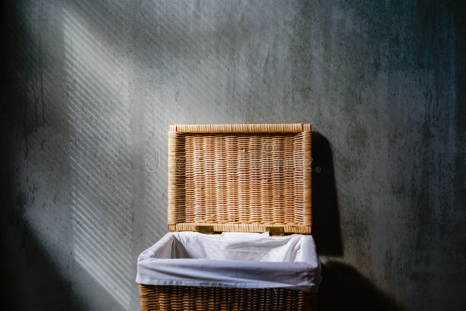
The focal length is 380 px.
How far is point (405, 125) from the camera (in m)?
1.20
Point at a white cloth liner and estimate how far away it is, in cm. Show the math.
Position in the image: (232, 261)
Opposite edges: (137, 261), (319, 264)
Apparent span = sqrt((319 - 137)^2 + (264 - 261)^2) = 182 px
Actual span ≈ 44.4 cm
Distance from the camera = focal length * actual span / apparent span = 380 * 44.4 / 182 = 92.7 cm
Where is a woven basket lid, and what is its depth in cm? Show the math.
Position in the image: (240, 177)
Opposite edges: (169, 176), (310, 177)
Apparent span = sqrt((310 - 169)^2 + (177 - 176)^2) = 141 px
Actual span ≈ 44.8 cm
Distance from the camera = focal length * actual span / apparent span = 380 * 44.8 / 141 = 120.7 cm
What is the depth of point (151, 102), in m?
1.29
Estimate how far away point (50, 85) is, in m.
1.34
